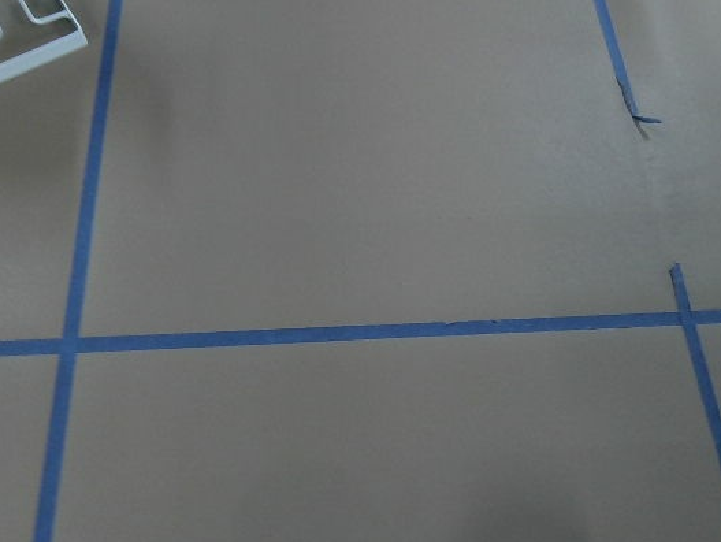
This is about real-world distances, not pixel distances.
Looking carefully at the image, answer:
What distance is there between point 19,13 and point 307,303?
317 mm

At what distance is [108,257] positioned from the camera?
42.2cm

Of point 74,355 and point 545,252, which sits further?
point 545,252

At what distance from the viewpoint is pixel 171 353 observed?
0.399m

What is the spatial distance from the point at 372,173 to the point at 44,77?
249 millimetres

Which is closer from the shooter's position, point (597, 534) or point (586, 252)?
point (597, 534)

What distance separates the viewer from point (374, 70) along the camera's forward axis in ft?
1.627

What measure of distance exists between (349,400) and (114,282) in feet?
0.553

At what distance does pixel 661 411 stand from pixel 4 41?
0.530m

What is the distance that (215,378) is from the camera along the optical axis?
394 millimetres

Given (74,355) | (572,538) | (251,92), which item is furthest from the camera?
(251,92)

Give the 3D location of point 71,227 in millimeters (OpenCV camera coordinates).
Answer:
(-190, -28, 429)

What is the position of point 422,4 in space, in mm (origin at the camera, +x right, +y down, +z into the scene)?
(51, -220, 526)

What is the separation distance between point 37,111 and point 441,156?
0.290 metres

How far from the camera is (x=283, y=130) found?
469 mm

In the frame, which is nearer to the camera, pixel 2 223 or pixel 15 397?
pixel 15 397

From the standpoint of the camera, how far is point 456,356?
407mm

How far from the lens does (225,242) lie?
430 mm

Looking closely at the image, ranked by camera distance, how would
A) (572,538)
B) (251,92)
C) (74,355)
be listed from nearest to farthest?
(572,538) → (74,355) → (251,92)

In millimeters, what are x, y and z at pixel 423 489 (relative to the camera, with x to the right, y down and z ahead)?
(37, 129, 373)

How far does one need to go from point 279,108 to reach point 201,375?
0.205 m

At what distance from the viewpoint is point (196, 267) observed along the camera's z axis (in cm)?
42.3

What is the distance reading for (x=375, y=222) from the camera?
44.3 centimetres
